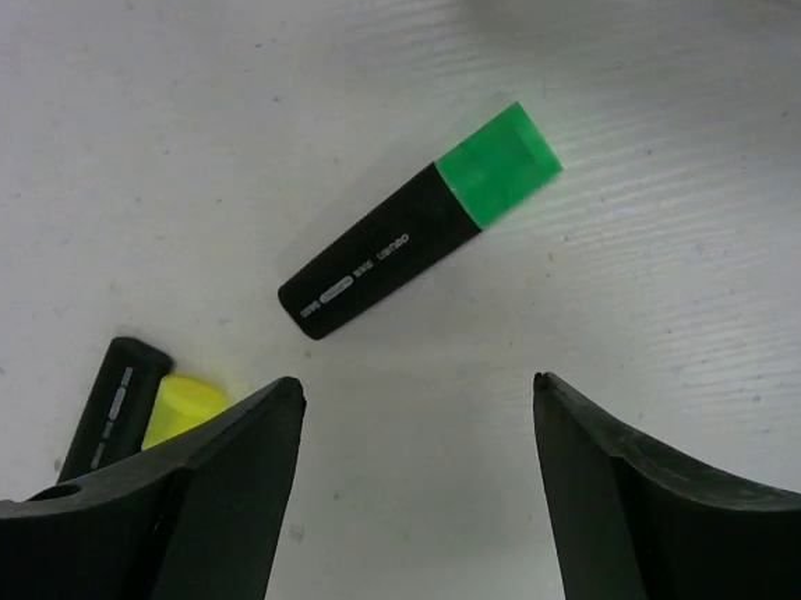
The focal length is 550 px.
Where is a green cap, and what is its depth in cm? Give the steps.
Pixel: (504, 163)
Edges: (457, 197), (540, 135)
Apparent size = sqrt((540 - 457)^2 + (197 - 135)^2) = 104 px
Physical size: about 3.2 cm
Depth = focal length * physical size / apparent size = 550 * 3.2 / 104 = 16.9 cm
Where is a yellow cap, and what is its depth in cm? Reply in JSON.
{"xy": [187, 402], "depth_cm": 20.7}
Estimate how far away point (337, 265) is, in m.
0.190
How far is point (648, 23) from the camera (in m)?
0.171
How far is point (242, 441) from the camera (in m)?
0.102
